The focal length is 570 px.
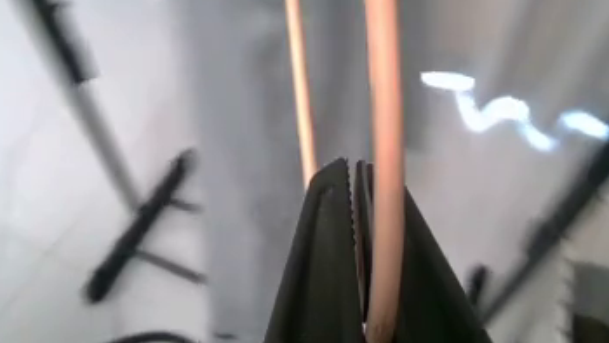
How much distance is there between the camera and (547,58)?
1.331 m

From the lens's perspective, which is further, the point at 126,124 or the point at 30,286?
the point at 126,124

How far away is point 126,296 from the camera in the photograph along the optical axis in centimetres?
115.7

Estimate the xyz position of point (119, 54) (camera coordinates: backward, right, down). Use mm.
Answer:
(-1522, -498, -314)

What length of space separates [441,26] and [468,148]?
30.4 cm

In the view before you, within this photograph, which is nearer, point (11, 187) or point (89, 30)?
point (11, 187)

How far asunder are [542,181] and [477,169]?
0.159m

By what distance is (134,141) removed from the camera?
1372mm

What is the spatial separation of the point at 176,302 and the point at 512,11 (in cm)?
97.1

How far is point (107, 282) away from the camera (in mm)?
1164

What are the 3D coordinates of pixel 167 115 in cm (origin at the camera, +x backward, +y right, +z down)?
(-141.7, -34.2, -14.1)

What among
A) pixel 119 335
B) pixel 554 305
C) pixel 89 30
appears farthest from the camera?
pixel 89 30

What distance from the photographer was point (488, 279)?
1.210 meters

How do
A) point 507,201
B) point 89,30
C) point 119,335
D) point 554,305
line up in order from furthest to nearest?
point 89,30 → point 507,201 → point 119,335 → point 554,305

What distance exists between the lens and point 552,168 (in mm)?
1370

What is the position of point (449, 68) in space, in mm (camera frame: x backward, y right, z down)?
(-1476, 381, -269)

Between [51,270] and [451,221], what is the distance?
34.98 inches

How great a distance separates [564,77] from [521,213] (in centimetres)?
34.8

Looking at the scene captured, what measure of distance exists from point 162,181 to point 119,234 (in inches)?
5.98

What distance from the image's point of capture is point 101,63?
59.27 inches

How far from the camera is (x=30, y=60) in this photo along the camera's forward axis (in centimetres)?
150.4

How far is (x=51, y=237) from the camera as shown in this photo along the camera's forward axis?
4.027 ft

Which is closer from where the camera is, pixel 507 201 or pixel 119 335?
pixel 119 335
